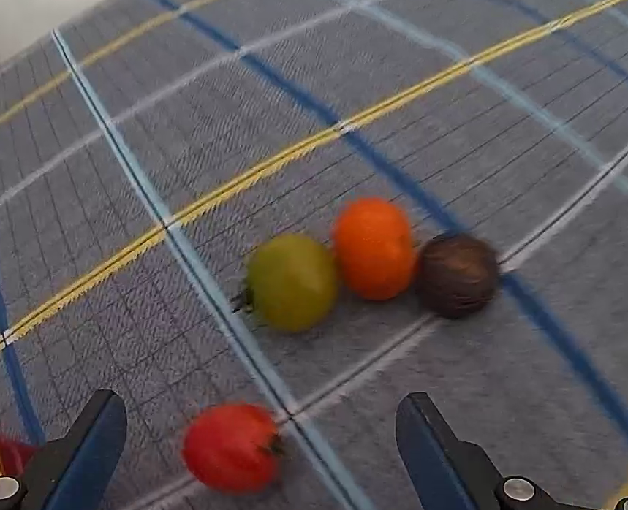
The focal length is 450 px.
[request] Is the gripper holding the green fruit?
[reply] No, it isn't
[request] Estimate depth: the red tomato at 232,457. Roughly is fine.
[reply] approx. 129 mm
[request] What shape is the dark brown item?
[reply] Round, like a small ball
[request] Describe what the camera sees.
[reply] Several small, round, fruit-like items rest on a grey checked cloth with blue, yellow and white stripes. A green, an orange and a dark brown one sit side by side, while a red one lies apart, nearer the gripper. The two gripper fingers show at the bottom of the view.
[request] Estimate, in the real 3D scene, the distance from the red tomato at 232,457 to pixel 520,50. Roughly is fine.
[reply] approx. 297 mm
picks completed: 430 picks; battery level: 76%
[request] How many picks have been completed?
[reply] 430 picks have been completed.
